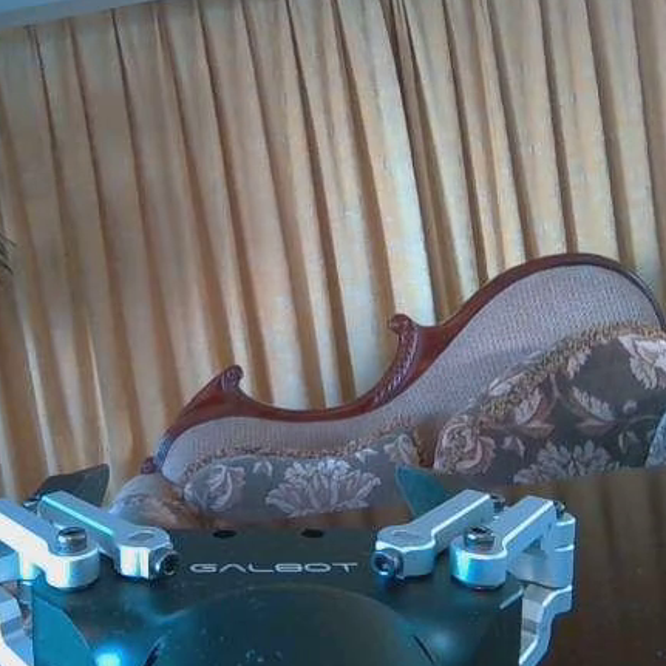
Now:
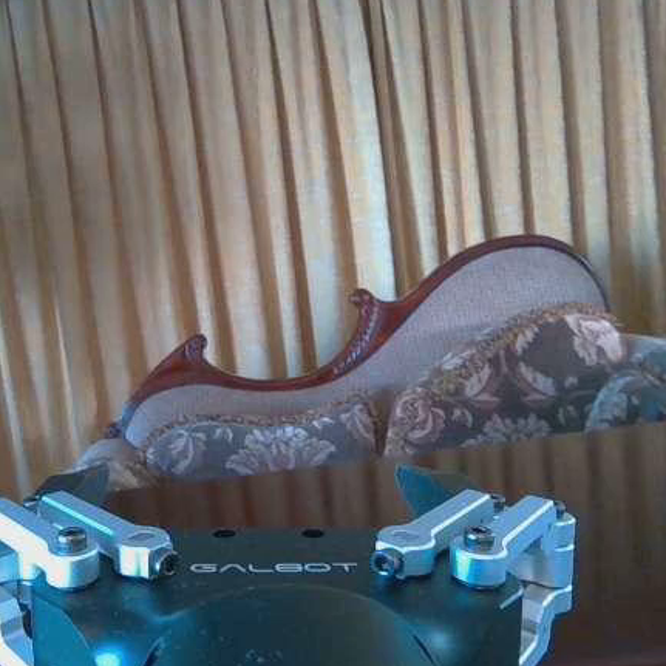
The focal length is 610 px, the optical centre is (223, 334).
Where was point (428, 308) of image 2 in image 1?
[471, 332]
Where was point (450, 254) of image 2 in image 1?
[490, 275]
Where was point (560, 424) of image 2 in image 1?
[620, 451]
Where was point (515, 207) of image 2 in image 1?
[556, 226]
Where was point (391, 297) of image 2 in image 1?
[431, 322]
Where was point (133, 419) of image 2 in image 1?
[170, 454]
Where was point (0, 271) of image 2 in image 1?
[35, 306]
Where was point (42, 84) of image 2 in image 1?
[73, 121]
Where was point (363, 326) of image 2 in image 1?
[404, 353]
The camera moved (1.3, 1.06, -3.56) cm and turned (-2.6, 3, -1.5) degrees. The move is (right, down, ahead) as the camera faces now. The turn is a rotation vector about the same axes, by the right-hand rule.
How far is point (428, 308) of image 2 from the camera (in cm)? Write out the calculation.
Match in image 1: (471, 332)
Lens distortion: small
With the camera's turn undone = (471, 332) rotated by (2.6, -3, 1.5) degrees = (435, 311)
Disparity in x = 435 - 428 = 7 px, too small to triangulate
Estimated depth: about 199.7 cm
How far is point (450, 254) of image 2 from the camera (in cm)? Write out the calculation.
Match in image 1: (490, 275)
Lens distortion: small
With the camera's turn undone = (490, 275) rotated by (2.6, -3, 1.5) degrees = (456, 255)
Disparity in x = 456 - 450 = 6 px, too small to triangulate
Estimated depth: about 254.5 cm
